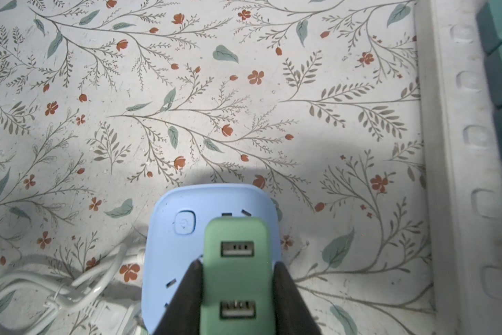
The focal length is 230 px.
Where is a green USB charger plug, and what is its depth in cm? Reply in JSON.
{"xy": [238, 325], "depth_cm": 7.8}
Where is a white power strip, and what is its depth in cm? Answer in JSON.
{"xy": [481, 317], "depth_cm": 12.8}
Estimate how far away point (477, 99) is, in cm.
16.7
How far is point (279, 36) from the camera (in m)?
0.249
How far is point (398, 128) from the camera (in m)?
0.198
